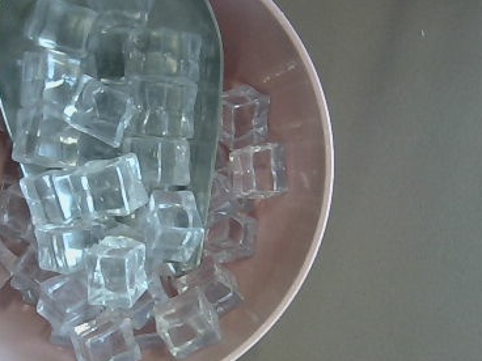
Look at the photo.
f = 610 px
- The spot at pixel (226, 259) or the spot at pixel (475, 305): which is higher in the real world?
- It's the spot at pixel (226, 259).
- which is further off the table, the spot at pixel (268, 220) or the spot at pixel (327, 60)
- The spot at pixel (268, 220) is higher.
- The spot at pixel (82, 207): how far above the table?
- Its height is 8.8 cm.
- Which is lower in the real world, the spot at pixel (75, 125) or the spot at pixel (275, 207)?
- The spot at pixel (275, 207) is lower.
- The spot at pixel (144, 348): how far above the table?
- It's 6.8 cm up.
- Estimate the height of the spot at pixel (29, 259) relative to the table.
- It's 5.8 cm up.
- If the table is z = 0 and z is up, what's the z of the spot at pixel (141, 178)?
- It's 9.0 cm up.
